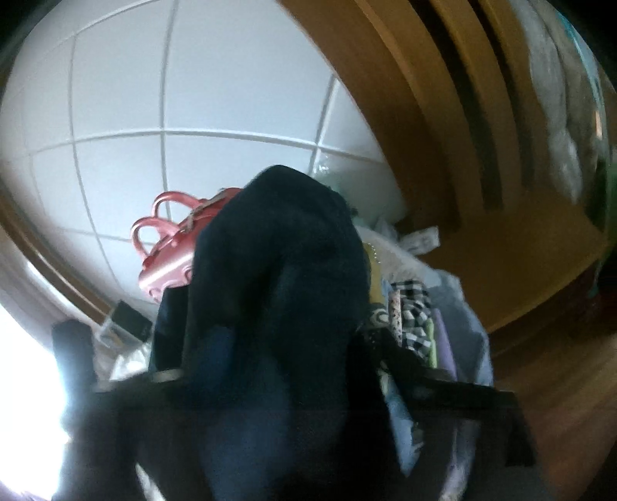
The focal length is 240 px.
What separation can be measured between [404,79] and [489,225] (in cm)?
39.9

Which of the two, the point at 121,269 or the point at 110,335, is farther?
the point at 121,269

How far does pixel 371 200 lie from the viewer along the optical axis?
0.592 m

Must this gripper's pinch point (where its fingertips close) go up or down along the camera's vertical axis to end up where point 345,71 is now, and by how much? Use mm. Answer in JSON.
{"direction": "up", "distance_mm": 362}

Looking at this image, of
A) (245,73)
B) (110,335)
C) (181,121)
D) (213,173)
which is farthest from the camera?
(110,335)

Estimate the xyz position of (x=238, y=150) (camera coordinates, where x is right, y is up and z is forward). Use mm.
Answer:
(-158, 268, 508)

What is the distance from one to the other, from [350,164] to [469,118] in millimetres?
302

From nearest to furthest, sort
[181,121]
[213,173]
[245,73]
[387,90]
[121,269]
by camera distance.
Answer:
[387,90] < [245,73] < [181,121] < [213,173] < [121,269]

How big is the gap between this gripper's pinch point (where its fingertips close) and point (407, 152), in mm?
423

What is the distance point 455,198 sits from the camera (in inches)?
17.95

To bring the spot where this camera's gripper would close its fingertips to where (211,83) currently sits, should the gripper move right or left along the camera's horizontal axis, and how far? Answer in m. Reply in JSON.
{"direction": "left", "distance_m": 0.210}

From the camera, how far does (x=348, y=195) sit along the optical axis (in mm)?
585

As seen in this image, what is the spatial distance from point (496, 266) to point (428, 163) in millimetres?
272

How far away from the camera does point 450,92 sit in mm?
280

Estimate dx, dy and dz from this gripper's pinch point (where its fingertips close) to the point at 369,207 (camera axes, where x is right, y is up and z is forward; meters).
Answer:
(0.167, 0.184, 0.478)

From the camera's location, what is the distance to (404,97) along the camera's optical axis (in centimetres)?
32.6

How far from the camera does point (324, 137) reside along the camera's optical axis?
48.8 centimetres

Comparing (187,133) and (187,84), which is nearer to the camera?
(187,84)

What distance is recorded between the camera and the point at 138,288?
864 millimetres

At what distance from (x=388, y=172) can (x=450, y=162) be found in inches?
6.73

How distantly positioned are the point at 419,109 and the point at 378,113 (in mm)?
81

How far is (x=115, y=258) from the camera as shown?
29.37 inches

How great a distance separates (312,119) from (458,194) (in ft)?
1.209

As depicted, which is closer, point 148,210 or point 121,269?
point 148,210

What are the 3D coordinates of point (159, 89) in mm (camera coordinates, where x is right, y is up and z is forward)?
(-347, 414, 376)

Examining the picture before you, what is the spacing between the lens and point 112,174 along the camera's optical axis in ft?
1.691

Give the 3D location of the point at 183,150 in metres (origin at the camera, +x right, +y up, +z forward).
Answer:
(-0.309, 0.284, 0.499)
